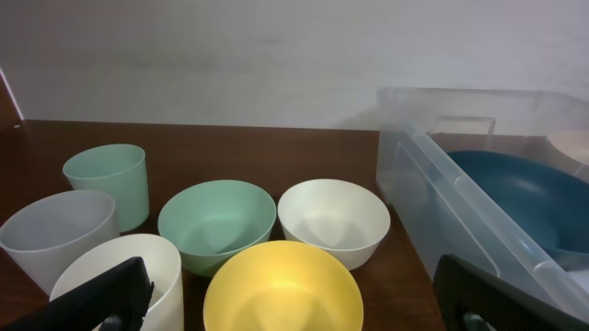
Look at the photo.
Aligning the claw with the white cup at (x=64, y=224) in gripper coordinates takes 0.214 m to the left and 0.097 m down.
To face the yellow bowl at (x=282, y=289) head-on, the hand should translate 0.011 m to the left and 0.157 m down.
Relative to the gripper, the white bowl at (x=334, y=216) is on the right.
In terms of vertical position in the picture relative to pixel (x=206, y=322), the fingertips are further up.
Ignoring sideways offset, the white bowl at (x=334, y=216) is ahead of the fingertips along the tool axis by 0.241 m.
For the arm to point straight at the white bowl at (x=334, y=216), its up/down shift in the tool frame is 0.151 m down.
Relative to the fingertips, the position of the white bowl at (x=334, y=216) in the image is higher.
